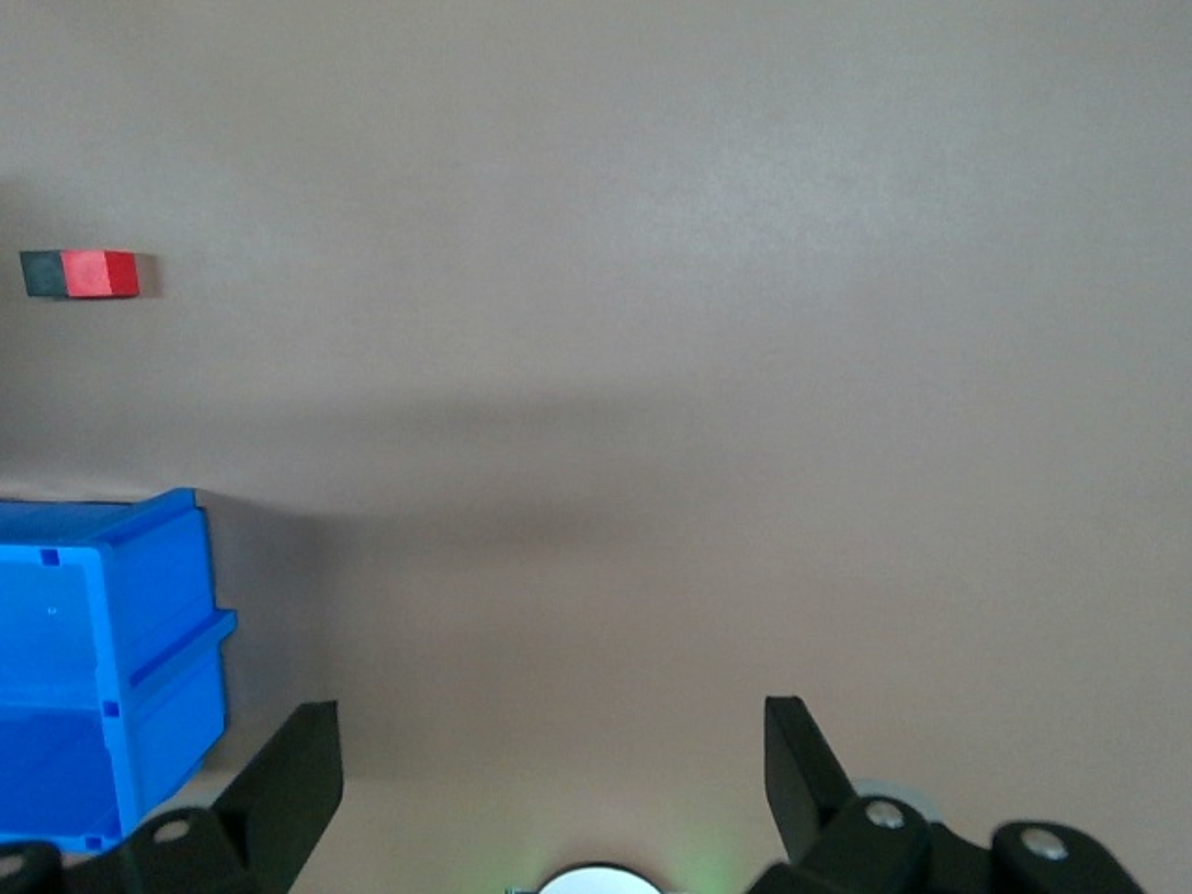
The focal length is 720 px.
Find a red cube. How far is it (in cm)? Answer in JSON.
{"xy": [97, 274], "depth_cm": 55.7}
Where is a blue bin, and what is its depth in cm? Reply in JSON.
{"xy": [114, 628], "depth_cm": 51.1}
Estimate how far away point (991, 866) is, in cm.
9.8
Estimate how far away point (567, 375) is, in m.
0.586
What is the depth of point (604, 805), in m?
0.671
